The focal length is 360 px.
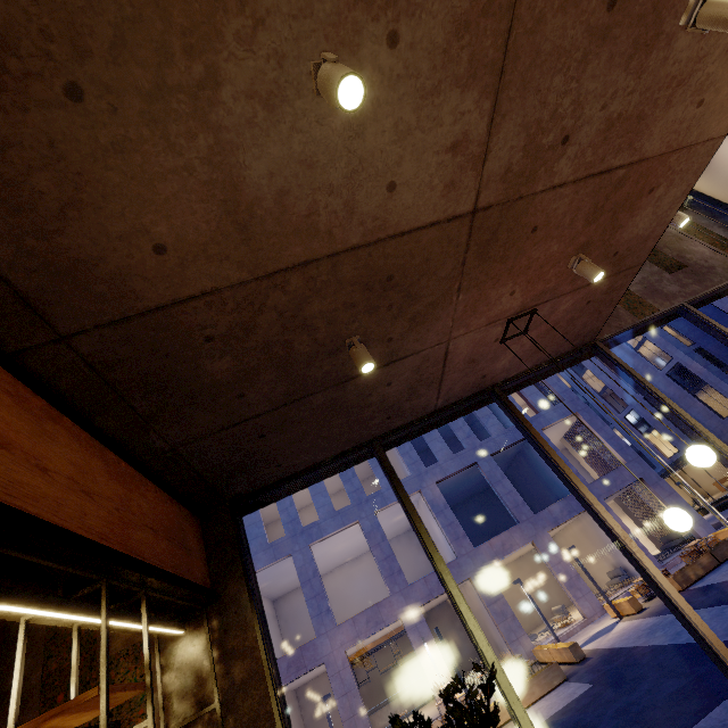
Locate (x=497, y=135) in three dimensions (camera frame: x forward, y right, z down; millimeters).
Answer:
(2521, 926, -1580)

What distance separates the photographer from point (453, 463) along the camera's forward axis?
22453 millimetres

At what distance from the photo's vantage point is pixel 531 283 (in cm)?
399

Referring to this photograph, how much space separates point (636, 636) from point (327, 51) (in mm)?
16835

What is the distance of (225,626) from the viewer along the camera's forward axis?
373cm

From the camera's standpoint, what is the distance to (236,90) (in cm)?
174

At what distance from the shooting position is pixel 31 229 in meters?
1.78

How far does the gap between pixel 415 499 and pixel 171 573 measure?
2115cm

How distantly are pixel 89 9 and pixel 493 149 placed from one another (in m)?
2.30

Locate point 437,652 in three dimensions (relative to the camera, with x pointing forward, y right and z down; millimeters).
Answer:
(16766, 3379, 13282)

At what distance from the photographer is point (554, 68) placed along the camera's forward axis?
7.72 feet

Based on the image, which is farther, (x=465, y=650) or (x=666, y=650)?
(x=465, y=650)

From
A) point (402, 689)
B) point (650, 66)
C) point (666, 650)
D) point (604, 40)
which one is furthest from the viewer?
point (402, 689)

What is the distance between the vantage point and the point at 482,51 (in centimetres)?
209

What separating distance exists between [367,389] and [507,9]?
124 inches

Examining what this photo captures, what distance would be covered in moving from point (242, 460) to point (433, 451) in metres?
20.4

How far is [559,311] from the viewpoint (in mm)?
4703

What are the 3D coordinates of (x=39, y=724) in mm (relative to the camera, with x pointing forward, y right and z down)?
(1962, -1750, 1940)

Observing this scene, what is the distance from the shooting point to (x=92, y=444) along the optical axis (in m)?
2.76

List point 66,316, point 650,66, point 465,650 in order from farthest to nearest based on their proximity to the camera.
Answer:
1. point 465,650
2. point 650,66
3. point 66,316

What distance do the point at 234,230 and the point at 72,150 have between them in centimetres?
79

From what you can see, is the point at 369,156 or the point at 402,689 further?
the point at 402,689

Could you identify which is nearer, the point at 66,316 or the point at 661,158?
the point at 66,316
